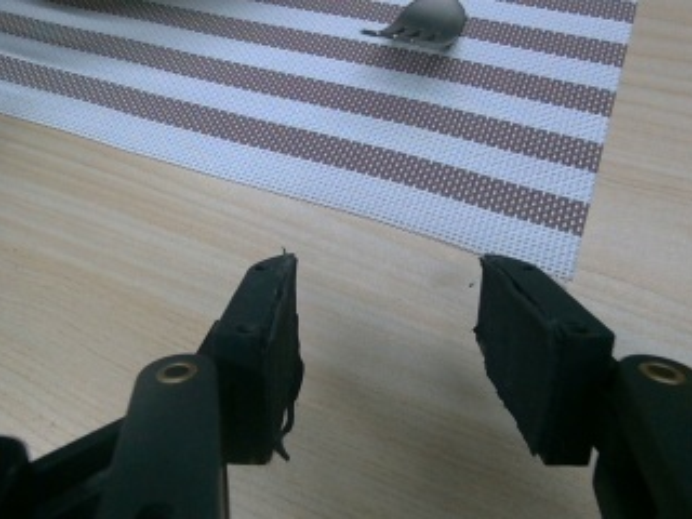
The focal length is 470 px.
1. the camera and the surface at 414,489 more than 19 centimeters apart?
no
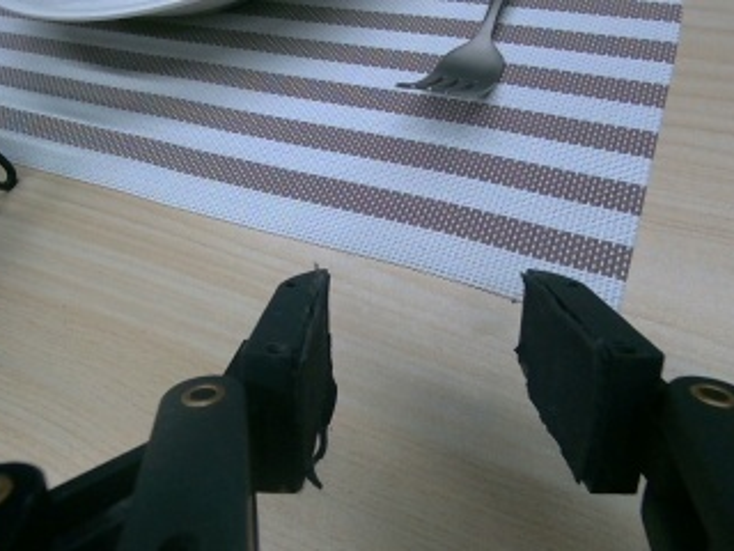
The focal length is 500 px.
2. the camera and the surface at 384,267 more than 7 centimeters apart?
yes
